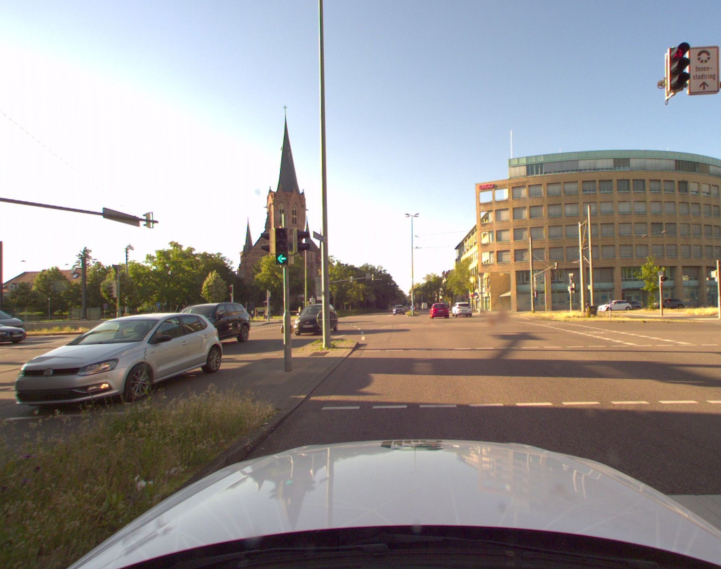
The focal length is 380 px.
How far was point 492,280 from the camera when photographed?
71.8 m

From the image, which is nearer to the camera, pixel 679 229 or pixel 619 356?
pixel 619 356

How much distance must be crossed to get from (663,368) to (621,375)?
1.51m

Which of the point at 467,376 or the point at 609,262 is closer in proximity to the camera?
the point at 467,376

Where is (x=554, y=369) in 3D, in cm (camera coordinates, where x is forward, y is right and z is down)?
(744, 413, 179)

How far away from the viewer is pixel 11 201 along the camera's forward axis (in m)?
15.4

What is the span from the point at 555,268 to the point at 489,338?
52343 mm

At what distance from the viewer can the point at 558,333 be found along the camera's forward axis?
48.6ft

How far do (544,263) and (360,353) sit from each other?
56348 mm

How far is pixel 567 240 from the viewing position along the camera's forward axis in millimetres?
57254

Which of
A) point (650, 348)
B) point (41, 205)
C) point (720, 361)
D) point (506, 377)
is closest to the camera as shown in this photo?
point (506, 377)

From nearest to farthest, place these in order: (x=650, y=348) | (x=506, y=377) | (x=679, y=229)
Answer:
(x=506, y=377), (x=650, y=348), (x=679, y=229)

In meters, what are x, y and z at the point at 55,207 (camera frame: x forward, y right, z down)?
(17.18, -12.27, -3.05)

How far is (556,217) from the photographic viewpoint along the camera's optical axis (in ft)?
190

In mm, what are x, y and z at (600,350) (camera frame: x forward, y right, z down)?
(9853, 6847, 1861)

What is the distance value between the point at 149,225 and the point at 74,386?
1783 cm

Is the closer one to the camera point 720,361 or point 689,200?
point 720,361

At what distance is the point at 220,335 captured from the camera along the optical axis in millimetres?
9755

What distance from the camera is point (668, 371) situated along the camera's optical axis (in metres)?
6.79

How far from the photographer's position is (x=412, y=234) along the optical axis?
177ft

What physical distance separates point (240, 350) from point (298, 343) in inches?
82.2

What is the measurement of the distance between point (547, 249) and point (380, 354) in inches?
2235

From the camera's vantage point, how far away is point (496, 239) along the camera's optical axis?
6186 cm
